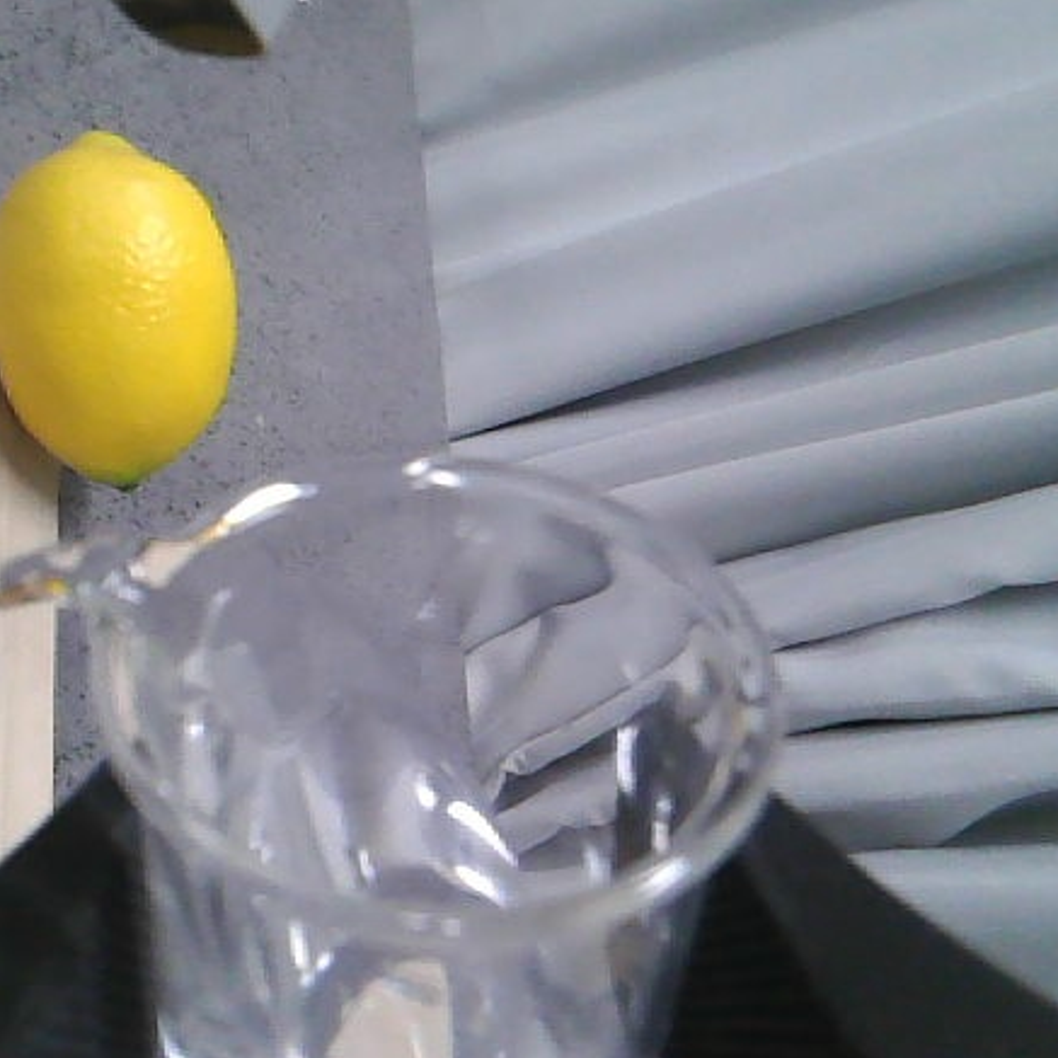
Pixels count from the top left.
Judging by the image, how wide do you think the yellow lemon is? Answer in cm. Use a full sentence.
Answer:
The width of the yellow lemon is 6.5 centimetres.
Please tell me the depth of the grey curtain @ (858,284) as seen from the camera. Answer in cm. Use a full sentence.
Answer:
Measured from the camera, the grey curtain is 59.0 centimetres away.
From this vantage point, how far off is the yellow lemon? Answer in cm. Use a full sentence.
Answer:
The yellow lemon has a depth from the camera of 28.0 centimetres.
